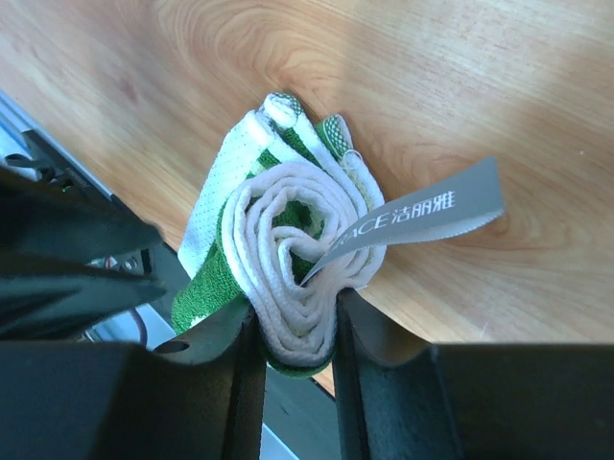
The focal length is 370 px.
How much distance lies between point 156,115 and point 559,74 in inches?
7.44

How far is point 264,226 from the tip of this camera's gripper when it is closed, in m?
0.044

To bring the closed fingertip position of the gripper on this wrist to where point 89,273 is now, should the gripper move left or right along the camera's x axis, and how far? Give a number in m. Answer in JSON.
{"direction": "left", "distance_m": 0.086}

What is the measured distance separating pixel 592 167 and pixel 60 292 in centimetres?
18.2

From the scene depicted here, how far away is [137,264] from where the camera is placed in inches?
13.08

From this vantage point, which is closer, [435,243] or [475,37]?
[475,37]

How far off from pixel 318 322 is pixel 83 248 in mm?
134

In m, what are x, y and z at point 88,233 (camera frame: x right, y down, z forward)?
(-0.104, 0.002, 0.179)

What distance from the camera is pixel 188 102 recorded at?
18.2 centimetres

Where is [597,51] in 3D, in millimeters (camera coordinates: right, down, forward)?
(63, -38, 78)

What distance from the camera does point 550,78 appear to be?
3.36 inches

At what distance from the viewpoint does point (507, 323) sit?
12.4 centimetres

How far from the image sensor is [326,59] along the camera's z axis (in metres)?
0.121

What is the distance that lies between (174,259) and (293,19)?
21.2 centimetres

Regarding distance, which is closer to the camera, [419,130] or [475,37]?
[475,37]

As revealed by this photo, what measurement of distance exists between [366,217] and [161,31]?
0.134 m

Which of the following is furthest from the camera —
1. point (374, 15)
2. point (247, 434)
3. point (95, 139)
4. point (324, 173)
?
point (95, 139)

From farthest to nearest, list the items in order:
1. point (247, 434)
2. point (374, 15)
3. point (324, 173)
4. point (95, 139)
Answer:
point (95, 139) → point (324, 173) → point (374, 15) → point (247, 434)

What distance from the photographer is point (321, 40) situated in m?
0.119

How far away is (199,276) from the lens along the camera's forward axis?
0.563 ft

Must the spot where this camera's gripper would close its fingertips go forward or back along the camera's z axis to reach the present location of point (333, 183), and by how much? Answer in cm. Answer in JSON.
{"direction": "back", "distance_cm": 2.4}

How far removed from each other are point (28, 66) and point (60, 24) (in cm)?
10.6

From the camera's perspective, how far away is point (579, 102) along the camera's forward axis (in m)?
0.084

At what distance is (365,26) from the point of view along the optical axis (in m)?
0.108

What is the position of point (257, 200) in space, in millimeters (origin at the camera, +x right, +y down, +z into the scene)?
(-14, -9, 118)

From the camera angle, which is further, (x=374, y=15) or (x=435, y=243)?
(x=435, y=243)

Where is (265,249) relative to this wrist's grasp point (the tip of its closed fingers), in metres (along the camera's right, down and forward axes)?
(-0.010, -0.014, -0.039)
